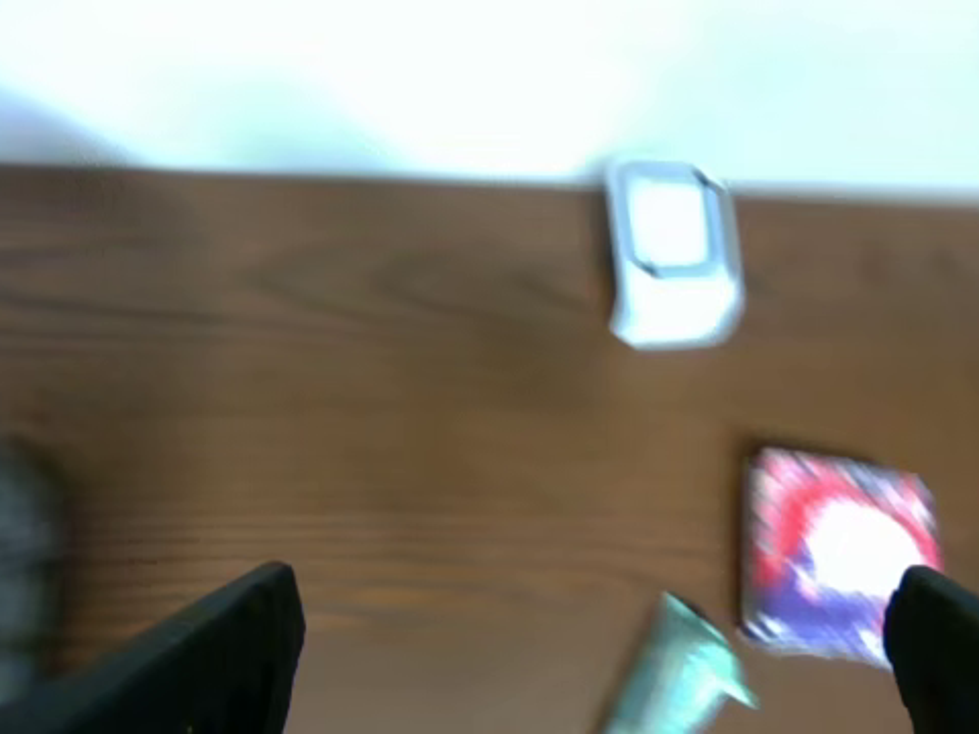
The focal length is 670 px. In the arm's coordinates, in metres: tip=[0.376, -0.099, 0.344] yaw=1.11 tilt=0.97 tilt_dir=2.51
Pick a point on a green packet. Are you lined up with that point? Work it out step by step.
Green packet: at (688, 673)
Spot straight below the gripper: (447, 693)
Error right in the image ≈ 0.136 m
Error up in the image ≈ 0.010 m
Image right, in the arm's axes = (cos(yaw), sin(yaw)) = (cos(1.11), sin(1.11)) = (0.445, 0.896)
Image up, in the arm's axes = (-sin(yaw), cos(yaw)) = (-0.896, 0.445)
Move = error right · image right + error up · image up = 0.136 · (0.445, 0.896) + 0.010 · (-0.896, 0.445) = (0.052, 0.126) m
New position = tip + move = (0.376, -0.099) + (0.052, 0.126) = (0.428, 0.027) m
Distance to move = √(0.052² + 0.126²) = 0.136 m
Lined up (within 0.02 m)? 0.136 ≥ 0.02, so no
